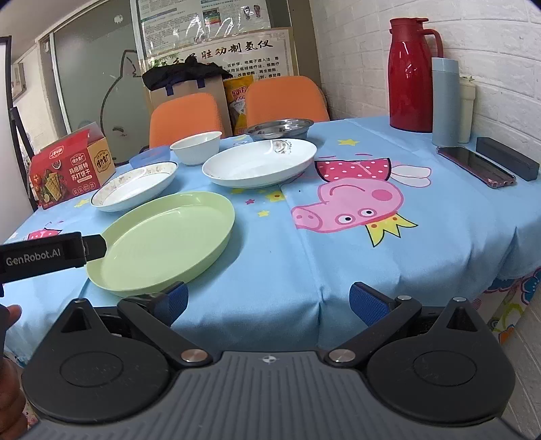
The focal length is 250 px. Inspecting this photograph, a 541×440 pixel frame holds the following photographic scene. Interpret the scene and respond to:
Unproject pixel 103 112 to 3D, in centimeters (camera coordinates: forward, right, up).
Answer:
(131.8, -113.7, 72.8)

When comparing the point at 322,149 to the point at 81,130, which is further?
the point at 81,130

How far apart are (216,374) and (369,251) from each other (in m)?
0.181

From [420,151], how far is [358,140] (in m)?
0.133

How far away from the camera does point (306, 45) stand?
1253 mm

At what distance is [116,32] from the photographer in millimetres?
1040

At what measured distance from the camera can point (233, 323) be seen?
169mm

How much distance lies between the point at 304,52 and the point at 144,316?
5.295ft

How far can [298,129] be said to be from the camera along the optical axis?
0.440m

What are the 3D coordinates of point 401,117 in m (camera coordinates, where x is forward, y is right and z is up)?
(0.516, 0.314, 0.248)

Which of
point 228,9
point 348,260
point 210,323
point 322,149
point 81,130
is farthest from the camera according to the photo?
point 228,9

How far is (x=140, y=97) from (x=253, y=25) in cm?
83.2

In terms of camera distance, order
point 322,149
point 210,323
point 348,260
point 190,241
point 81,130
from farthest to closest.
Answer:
point 81,130 > point 322,149 > point 190,241 > point 348,260 > point 210,323

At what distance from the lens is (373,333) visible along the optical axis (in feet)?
0.213

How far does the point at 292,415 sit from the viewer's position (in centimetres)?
3.7

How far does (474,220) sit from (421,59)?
17.39 inches

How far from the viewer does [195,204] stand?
0.317 meters

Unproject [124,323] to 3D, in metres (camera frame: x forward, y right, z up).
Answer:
(0.072, -0.051, -0.036)

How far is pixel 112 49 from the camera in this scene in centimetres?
110.1

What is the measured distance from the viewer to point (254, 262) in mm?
216

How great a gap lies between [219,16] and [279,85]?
27.34 inches

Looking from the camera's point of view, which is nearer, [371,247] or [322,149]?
[371,247]

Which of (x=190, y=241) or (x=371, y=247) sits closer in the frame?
(x=371, y=247)
